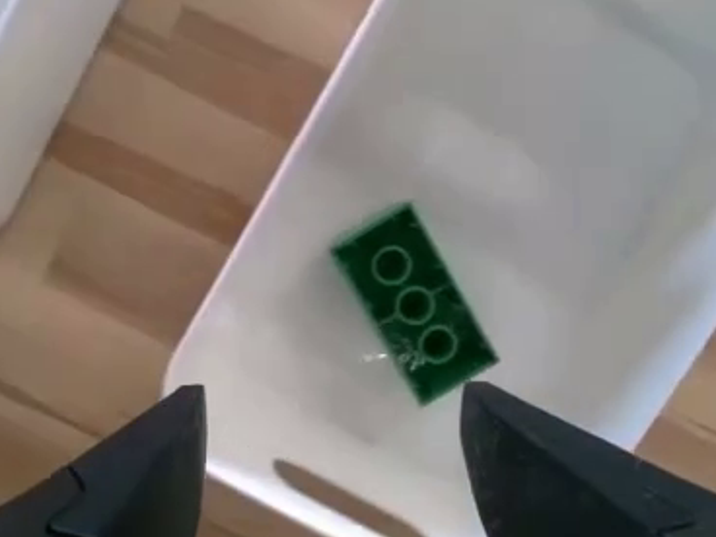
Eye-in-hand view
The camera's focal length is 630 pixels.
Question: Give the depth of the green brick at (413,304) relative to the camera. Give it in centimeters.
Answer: 22.8 centimetres

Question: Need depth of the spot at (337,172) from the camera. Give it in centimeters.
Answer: 23.8 centimetres

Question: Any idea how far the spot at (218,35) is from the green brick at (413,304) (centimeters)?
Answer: 12.0 centimetres

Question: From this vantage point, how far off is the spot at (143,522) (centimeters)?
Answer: 6.8 centimetres

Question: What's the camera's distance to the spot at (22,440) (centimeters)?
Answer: 23.2 centimetres

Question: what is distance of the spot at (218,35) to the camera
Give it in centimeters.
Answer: 22.9 centimetres

